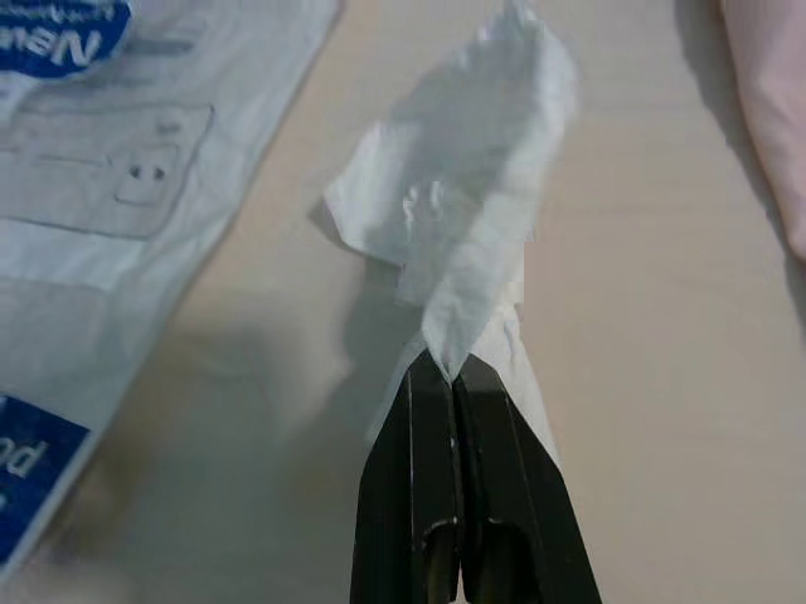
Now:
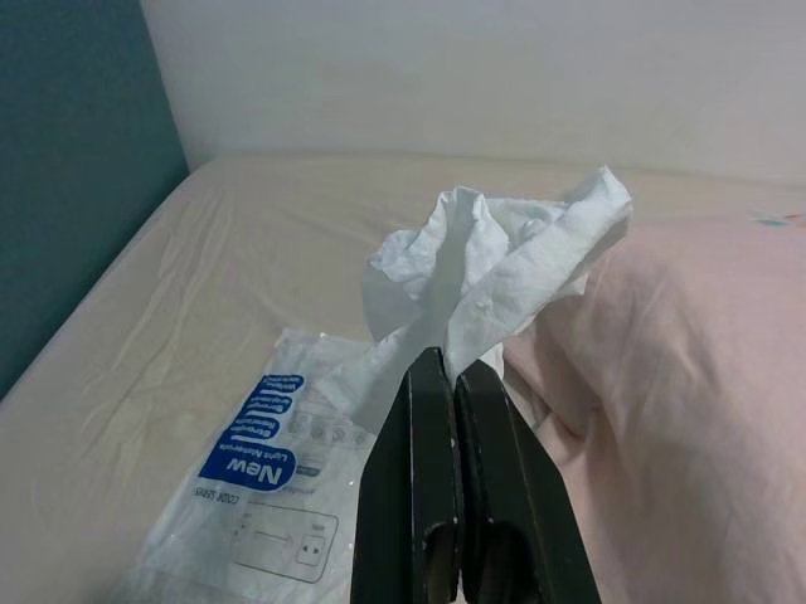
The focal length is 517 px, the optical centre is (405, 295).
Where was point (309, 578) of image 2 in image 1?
[139, 229]
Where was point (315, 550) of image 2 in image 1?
[157, 173]
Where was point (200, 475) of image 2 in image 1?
out of view
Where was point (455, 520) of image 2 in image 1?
on the gripper
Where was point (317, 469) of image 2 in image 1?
[188, 44]
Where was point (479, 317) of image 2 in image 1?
moved
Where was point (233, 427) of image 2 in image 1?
out of view
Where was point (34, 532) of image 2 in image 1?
out of view
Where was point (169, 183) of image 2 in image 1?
out of view
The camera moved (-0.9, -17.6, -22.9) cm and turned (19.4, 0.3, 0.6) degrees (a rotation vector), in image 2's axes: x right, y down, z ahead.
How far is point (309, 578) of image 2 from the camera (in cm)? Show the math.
Same point in image 1: (139, 229)
Lens distortion: small
Corrected for the turn = (139, 229) rotated by (-19.4, -0.3, -0.6) degrees = (132, 409)
Parallax in x = 132 - 309 = -177 px
Pixels from centre = 132 - 405 = -273 px
Depth = (focal length * move right - pixels from centre * move ahead) / parallax = (517 * (-0.9) - (-273) * (-22.9)) / (-177) = (-465.3 - 6251.7) / (-177) = -6717 / (-177) = 37.9 cm
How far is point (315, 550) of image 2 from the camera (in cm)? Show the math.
Same point in image 1: (157, 173)
Lens distortion: small
Corrected for the turn = (157, 173) rotated by (-19.4, -0.3, -0.6) degrees = (158, 353)
Parallax in y = 353 - 550 = -197 px
Pixels from centre = 353 - 295 = 58 px
Depth = (focal length * move down - pixels from centre * move ahead) / parallax = (517 * (-17.6) - 58 * (-22.9)) / (-197) = (-9099.2 - (-1328.2)) / (-197) = -7771 / (-197) = 39.4 cm
